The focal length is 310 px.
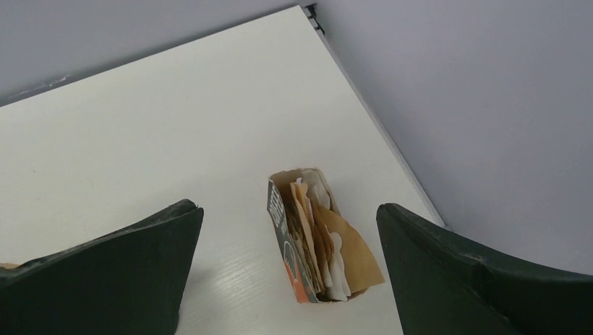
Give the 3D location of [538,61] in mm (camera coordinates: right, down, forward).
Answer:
(215, -95, 276)

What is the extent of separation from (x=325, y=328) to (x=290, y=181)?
0.213 metres

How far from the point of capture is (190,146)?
479 millimetres

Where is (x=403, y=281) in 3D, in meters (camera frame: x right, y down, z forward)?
(0.039, 0.042, 0.114)

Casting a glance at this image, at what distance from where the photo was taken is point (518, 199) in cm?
35.8

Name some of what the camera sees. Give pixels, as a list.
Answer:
- orange cardboard carton (296, 272)

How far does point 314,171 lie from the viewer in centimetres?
32.5

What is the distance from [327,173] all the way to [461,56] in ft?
0.755

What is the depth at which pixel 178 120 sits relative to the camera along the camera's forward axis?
493mm

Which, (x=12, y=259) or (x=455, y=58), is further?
(x=12, y=259)

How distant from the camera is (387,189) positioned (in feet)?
1.538

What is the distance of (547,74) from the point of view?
0.274 m

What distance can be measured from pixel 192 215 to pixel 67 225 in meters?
0.408

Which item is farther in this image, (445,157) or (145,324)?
(445,157)

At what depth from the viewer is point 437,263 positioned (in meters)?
0.089

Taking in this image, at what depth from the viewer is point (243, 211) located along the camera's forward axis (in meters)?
0.448

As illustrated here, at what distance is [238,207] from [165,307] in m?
0.344

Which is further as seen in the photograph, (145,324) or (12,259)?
(12,259)
